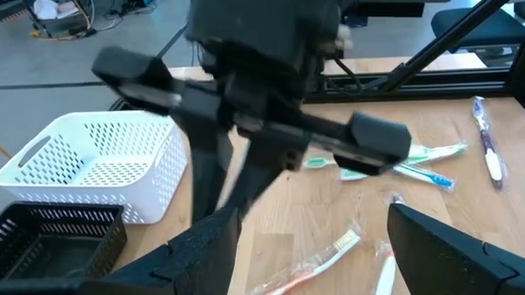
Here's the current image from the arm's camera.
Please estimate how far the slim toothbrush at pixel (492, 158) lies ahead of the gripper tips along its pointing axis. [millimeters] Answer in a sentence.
The axial distance from the jaws to the slim toothbrush at pixel (492, 158) is 293 mm.
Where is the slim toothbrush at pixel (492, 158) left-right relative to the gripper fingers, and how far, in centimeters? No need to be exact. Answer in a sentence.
With respect to the gripper tips, the lateral displacement of the slim toothbrush at pixel (492, 158) is 27 cm right.
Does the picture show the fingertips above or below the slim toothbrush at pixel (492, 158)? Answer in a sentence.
In the picture, the fingertips are below the slim toothbrush at pixel (492, 158).
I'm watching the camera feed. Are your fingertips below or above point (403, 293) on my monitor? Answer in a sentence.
The fingertips appear above point (403, 293) in the picture.
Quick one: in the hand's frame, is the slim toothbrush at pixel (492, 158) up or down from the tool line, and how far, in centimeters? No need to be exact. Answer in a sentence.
In the end effector's frame, the vertical correction needed to align with the slim toothbrush at pixel (492, 158) is 8 cm down.
